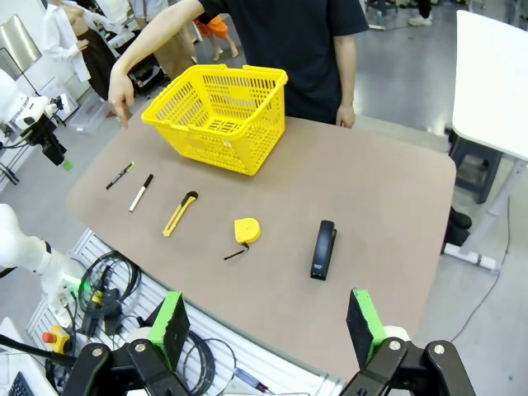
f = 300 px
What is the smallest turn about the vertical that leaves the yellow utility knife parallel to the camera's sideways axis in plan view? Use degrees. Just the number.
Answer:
59
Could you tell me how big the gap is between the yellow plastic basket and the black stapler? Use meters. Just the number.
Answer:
0.225
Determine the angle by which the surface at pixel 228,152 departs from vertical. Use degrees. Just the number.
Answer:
9
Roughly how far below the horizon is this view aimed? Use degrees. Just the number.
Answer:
53
